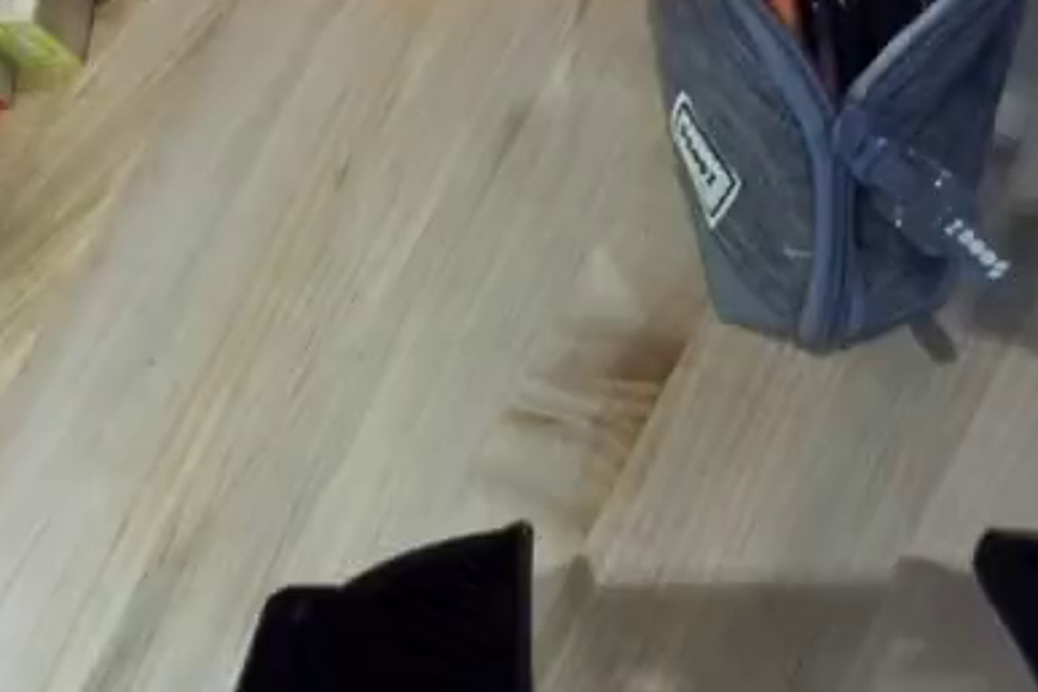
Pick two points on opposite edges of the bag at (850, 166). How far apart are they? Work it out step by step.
Physical size ≈ 8.9 cm
Opposite edges: (679, 166), (983, 166)
Apparent size = 983 − 679 = 304 px
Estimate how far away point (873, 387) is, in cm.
31.4
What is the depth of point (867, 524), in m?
0.306
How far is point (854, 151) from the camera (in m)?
0.247
